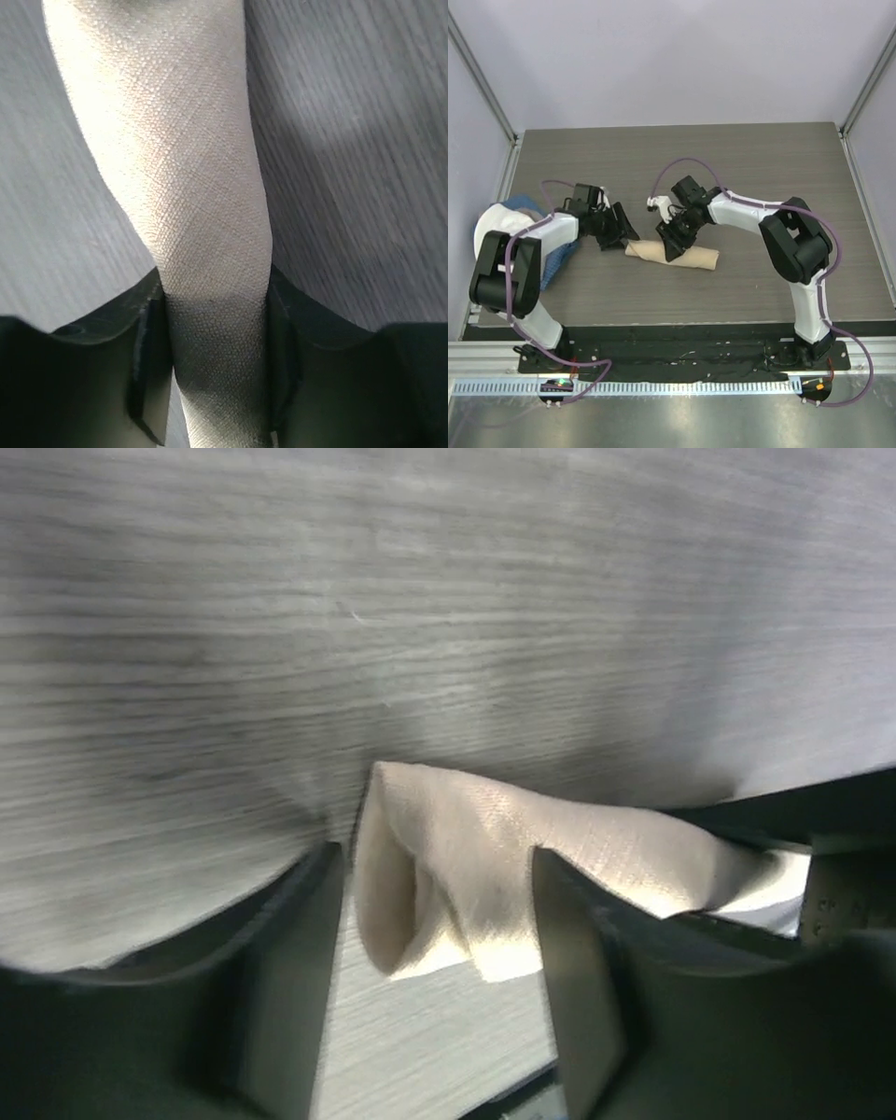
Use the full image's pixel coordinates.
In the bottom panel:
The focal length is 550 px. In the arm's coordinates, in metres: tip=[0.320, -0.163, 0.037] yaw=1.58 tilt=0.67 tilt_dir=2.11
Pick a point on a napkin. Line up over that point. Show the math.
Napkin: pixel (463, 868)
Going straight down, the gripper lands at: (436, 853)
Gap right in the picture: about 0.006 m
Gap up in the picture: about -0.005 m
Picture right, in the arm's axes = (cos(yaw), sin(yaw)) = (cos(1.58), sin(1.58)) = (-0.009, 1.000)
Picture up, in the arm's axes = (-sin(yaw), cos(yaw)) = (-1.000, -0.009)
Move = gap right * picture right + gap up * picture up = 0.006 * (-0.009, 1.000) + (-0.005) * (-1.000, -0.009) = (0.005, 0.006) m
Goal = tip + move = (0.320, -0.163) + (0.005, 0.006) = (0.325, -0.157) m
Distance to move = sqrt(0.005^2 + 0.006^2) = 0.008 m
Lined up before the move (within 0.02 m)? 0.008 < 0.02, so yes
